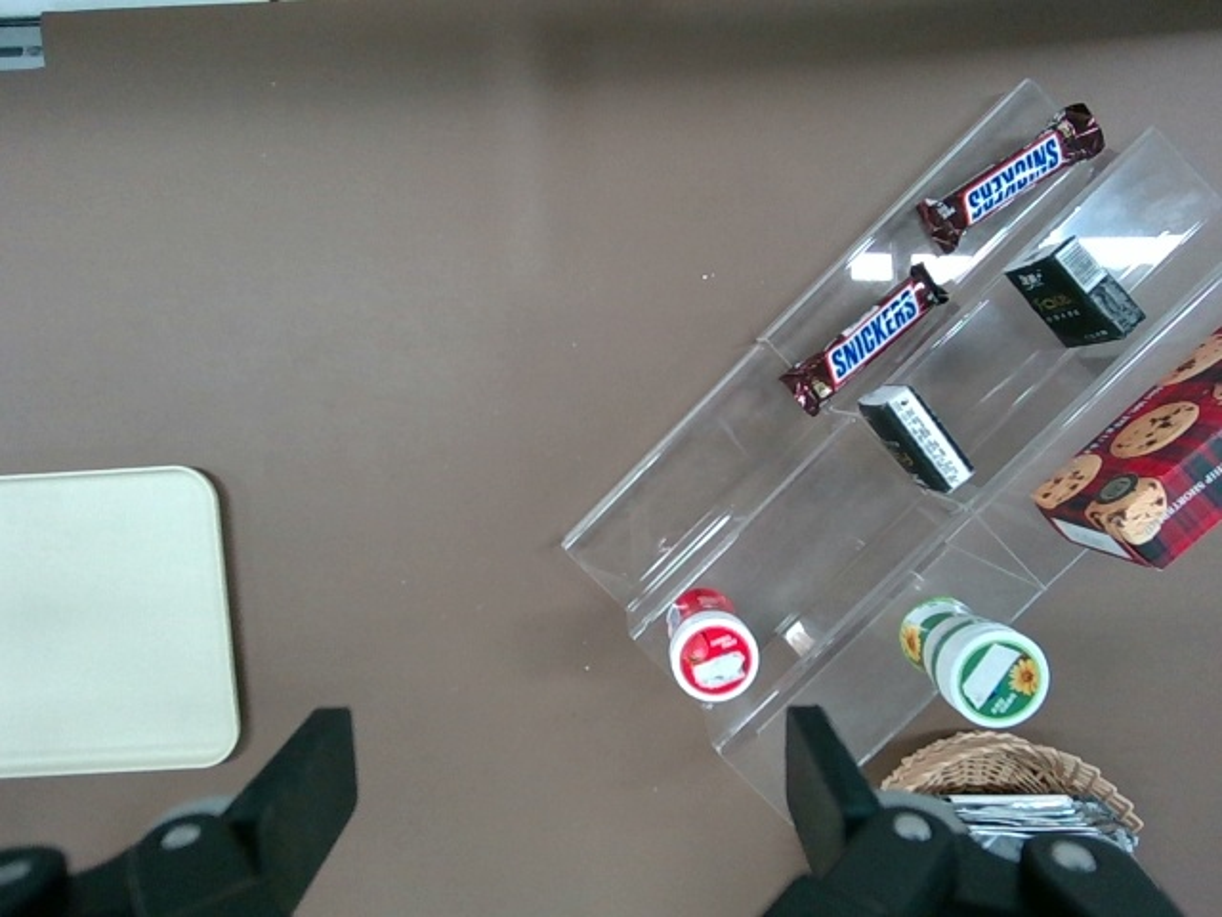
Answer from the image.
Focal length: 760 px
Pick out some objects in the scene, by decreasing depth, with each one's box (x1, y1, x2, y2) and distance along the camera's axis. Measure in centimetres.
- clear acrylic organizer: [563, 80, 1222, 812]; 62.2 cm
- chocolate bar: [781, 264, 947, 416]; 54.2 cm
- small black box: [1006, 237, 1146, 348]; 47.4 cm
- chocolate bar: [859, 386, 974, 493]; 45.4 cm
- white red round container: [666, 588, 760, 703]; 41.3 cm
- white green round container: [899, 596, 1050, 728]; 37.9 cm

